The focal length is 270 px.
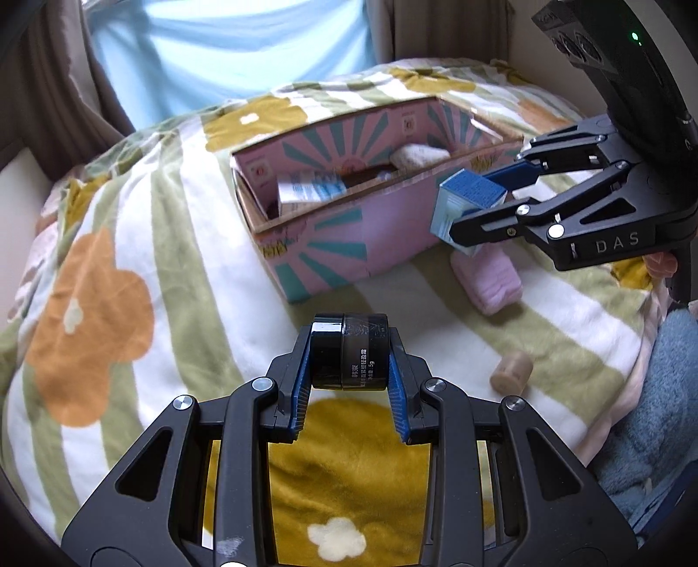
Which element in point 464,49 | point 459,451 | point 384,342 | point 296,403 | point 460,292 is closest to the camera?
point 459,451

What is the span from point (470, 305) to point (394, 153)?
0.764 feet

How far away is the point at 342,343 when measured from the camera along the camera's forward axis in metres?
0.10

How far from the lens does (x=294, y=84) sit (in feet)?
2.11

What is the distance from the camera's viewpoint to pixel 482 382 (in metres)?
0.21

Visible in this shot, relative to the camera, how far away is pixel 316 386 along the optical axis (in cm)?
10.6

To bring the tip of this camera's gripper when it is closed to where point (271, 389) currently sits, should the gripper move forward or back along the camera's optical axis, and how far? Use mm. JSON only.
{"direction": "back", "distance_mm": 56}

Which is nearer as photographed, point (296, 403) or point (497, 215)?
point (296, 403)

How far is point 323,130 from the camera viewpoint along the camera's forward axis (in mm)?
313

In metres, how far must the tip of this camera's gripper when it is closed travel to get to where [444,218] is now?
0.09

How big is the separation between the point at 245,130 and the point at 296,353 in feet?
1.88

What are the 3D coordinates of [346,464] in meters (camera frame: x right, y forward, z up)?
(-0.003, 0.170, -0.156)

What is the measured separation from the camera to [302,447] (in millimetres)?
178

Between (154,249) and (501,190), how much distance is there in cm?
38.4

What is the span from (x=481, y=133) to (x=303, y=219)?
27.5cm

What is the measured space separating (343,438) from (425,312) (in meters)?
0.14

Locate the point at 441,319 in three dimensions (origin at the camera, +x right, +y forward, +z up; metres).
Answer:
(0.090, 0.251, -0.052)

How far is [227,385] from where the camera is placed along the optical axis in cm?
21.6

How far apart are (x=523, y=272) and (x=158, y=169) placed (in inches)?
24.33

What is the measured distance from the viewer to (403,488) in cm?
15.3

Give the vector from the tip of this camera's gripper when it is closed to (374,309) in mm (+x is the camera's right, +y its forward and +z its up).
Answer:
(24, 127, -7)

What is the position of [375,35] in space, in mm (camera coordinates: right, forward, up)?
(106, 805, 954)

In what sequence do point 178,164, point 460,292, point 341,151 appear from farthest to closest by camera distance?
point 178,164
point 341,151
point 460,292

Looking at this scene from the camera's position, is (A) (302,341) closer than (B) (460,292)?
Yes

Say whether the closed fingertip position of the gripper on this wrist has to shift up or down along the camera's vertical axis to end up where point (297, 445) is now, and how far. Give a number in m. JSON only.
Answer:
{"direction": "down", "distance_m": 0.109}

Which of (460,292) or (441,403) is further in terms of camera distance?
(460,292)

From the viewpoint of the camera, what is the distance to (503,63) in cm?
77.5
